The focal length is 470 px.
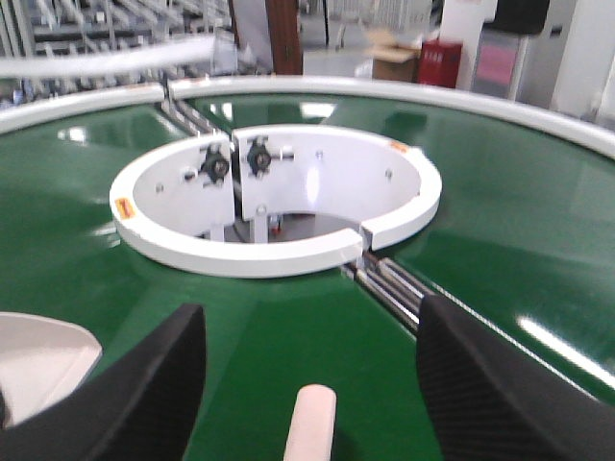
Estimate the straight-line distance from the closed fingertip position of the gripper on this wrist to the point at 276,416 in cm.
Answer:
41.3

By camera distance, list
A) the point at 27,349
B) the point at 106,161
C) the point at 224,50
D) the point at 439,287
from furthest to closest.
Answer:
1. the point at 224,50
2. the point at 106,161
3. the point at 439,287
4. the point at 27,349

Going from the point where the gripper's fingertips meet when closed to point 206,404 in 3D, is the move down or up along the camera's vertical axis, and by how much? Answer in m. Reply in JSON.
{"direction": "down", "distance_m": 0.171}

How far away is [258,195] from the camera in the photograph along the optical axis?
4.002 ft

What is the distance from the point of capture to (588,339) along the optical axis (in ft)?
1.95

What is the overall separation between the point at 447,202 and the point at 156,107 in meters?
0.97

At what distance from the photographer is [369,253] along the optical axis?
2.488 ft

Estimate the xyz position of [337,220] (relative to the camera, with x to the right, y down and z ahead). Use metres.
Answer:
(0.075, 0.013, 1.210)

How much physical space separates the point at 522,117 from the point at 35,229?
1.23m

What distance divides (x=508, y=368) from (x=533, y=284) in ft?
2.24

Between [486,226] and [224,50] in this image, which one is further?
[224,50]

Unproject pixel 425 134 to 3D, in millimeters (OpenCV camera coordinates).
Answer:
(313, -216, 1274)

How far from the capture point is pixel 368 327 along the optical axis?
2.010 feet

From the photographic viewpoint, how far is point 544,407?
0.232 ft

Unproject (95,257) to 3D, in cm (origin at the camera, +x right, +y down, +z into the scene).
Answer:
(-33.0, 6.6, 74.2)

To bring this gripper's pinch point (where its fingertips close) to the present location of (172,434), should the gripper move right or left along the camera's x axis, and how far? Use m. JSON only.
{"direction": "left", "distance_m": 0.027}

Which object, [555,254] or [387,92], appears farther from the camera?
[387,92]

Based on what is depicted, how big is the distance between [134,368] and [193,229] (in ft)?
3.39

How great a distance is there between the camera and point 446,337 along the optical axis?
97mm

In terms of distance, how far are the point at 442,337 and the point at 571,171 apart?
3.672 feet

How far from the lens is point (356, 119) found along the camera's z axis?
1399mm

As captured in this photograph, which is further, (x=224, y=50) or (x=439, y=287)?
(x=224, y=50)

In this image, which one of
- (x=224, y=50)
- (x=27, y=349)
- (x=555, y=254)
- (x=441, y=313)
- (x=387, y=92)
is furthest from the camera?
(x=224, y=50)

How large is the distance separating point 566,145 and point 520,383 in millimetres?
1295

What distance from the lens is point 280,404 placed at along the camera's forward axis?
1.658ft

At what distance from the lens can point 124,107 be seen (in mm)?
1462

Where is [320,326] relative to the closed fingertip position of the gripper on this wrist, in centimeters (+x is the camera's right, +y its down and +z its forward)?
(1.6, 11.3, 49.2)
